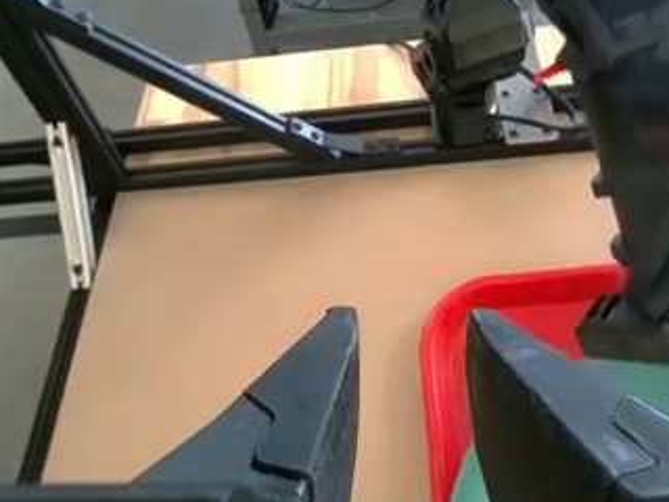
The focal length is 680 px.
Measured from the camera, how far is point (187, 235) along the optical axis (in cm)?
69.0

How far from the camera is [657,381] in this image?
0.442 m

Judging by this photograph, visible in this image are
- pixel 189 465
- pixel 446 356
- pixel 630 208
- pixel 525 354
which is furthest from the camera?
pixel 446 356

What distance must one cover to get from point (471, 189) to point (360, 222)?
11.3 centimetres

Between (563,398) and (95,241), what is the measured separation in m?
0.687

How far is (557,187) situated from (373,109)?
0.209 m

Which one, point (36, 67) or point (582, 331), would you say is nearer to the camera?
point (582, 331)

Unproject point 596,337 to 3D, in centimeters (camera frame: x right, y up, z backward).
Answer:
(13.5, -4.4, -34.4)

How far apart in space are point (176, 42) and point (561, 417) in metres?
2.443

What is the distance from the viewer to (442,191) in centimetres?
66.6

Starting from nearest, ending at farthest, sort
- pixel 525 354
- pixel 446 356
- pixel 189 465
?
pixel 189 465, pixel 525 354, pixel 446 356

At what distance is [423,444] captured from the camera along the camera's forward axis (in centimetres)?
52.0

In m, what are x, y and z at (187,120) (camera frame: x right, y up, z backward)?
(-0.166, 0.148, -0.775)

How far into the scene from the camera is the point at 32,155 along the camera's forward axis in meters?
0.763

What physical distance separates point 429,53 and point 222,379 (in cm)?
32.8

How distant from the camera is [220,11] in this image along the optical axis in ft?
7.860

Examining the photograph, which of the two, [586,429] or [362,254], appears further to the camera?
[362,254]

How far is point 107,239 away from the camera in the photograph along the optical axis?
0.707m

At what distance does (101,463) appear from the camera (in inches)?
22.23

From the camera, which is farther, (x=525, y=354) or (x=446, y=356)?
(x=446, y=356)

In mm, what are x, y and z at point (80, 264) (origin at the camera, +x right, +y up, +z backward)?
(-247, -13, -675)

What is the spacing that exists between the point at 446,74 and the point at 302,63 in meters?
0.287

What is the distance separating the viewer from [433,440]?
1.662 feet
